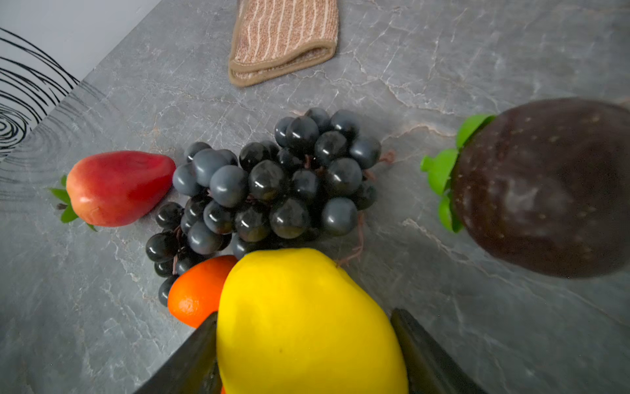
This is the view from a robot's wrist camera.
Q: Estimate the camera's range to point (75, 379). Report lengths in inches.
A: Approx. 6.6 inches
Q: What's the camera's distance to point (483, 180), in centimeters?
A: Approx. 7.9 centimeters
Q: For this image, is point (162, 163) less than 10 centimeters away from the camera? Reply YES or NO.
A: NO
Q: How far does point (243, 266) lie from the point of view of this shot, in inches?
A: Approx. 3.5 inches
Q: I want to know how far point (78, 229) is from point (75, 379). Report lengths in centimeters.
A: Approx. 13.4 centimeters
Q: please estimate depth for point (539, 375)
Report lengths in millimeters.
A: Approx. 91 millimeters
